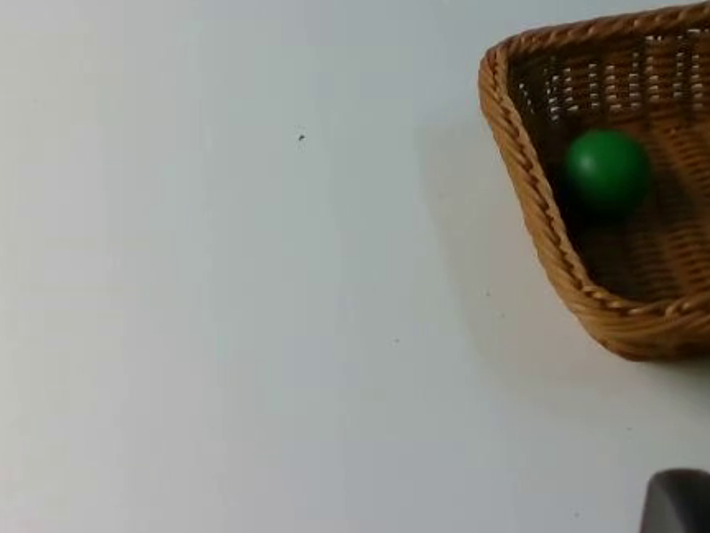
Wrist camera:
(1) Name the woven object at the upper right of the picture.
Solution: A brown wicker basket
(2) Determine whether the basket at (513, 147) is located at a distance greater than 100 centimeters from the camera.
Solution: Nope
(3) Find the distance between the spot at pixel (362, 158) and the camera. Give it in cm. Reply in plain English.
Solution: About 56.8 centimeters from the camera.
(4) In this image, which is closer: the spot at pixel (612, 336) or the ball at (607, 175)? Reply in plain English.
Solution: The spot at pixel (612, 336), I think.
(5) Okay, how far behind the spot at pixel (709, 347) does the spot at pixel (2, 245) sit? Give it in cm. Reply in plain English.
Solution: Approximately 8.2 centimeters.
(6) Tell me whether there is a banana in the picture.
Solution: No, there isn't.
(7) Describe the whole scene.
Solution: A brown wicker basket holding a round green ball sits at the upper right on a plain, pale surface. The rest of the surface is mostly empty apart from a few tiny dark specks. Part of a dark object shows in the lower right corner.
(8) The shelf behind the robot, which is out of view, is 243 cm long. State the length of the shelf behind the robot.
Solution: The shelf behind the robot is 243 cm long.
